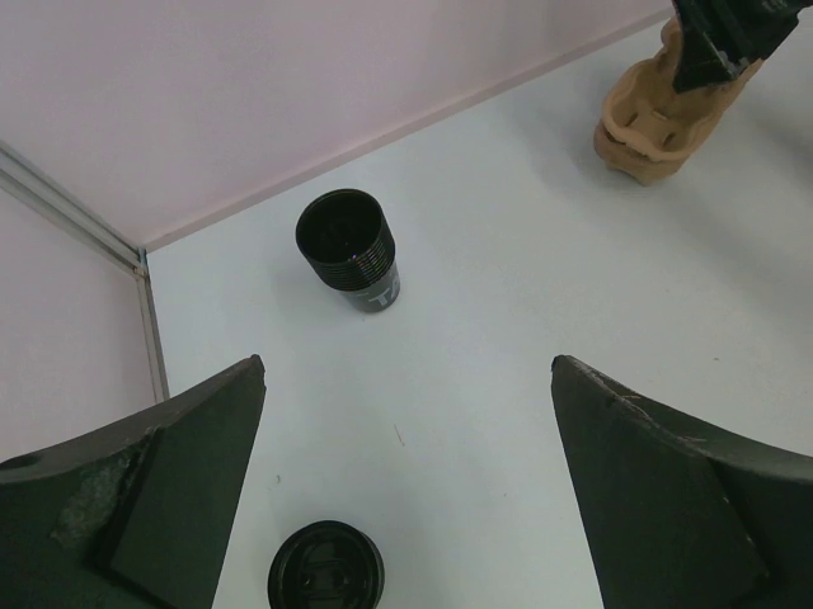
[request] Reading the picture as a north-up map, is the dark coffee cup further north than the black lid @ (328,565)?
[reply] yes
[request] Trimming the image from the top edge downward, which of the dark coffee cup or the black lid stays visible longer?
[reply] the black lid
